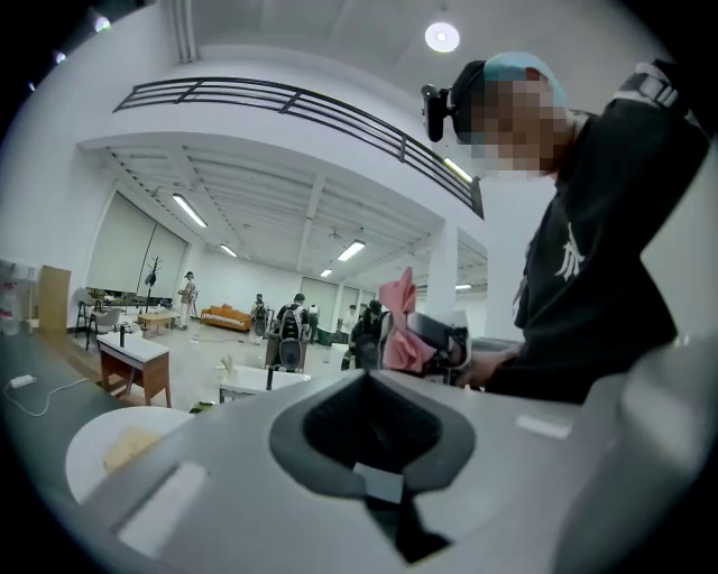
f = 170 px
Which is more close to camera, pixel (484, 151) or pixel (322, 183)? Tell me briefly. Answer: Depth-wise, of pixel (484, 151) and pixel (322, 183), the nearer is pixel (322, 183).
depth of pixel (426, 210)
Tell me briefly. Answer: The z-distance from the camera to pixel (426, 210) is 1.77 meters.
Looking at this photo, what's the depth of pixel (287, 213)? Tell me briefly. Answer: Pixel (287, 213) appears at a camera distance of 2.69 meters.
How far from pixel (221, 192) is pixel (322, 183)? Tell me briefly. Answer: Pixel (322, 183) and pixel (221, 192) sit about 1.98 meters from each other.
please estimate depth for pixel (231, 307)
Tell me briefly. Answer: Along the camera's viewing axis, pixel (231, 307) is 5.26 meters out.
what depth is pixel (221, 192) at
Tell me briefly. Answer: The estimated depth of pixel (221, 192) from the camera is 2.11 meters.
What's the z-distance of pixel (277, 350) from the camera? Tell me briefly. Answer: Looking through the camera, pixel (277, 350) is about 2.90 meters away.
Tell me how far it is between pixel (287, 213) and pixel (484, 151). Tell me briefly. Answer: The distance from pixel (287, 213) to pixel (484, 151) is 4.70 meters.
